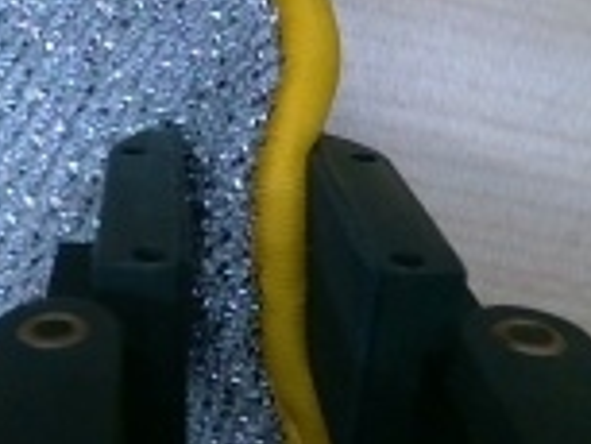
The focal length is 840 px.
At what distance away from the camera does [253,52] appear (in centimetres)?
9.8

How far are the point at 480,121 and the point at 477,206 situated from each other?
0.013 metres

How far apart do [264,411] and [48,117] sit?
4.1cm

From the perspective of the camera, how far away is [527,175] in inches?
5.19

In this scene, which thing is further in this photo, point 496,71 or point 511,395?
point 496,71

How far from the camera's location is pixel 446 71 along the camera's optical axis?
0.435 feet

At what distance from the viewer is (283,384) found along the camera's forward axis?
0.094 meters

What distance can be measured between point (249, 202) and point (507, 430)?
4.1 centimetres

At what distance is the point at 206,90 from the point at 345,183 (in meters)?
0.020

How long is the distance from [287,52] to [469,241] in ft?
0.152

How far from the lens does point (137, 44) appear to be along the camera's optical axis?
0.096 m

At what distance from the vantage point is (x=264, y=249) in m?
0.095

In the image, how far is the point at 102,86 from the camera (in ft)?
0.312

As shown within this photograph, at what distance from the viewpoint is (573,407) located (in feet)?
0.220

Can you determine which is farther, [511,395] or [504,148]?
[504,148]

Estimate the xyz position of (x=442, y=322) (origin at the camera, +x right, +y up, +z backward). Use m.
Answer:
(0.013, -0.009, -0.078)

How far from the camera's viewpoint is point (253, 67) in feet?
0.322

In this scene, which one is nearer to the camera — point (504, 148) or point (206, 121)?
point (206, 121)

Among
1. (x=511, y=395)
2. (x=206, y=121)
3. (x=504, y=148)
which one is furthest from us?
(x=504, y=148)

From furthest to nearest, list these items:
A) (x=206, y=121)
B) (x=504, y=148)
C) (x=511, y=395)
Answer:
(x=504, y=148)
(x=206, y=121)
(x=511, y=395)

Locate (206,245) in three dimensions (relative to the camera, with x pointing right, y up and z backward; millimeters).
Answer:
(-10, -3, -94)

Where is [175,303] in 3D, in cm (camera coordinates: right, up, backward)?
(-1.1, -0.7, -7.5)
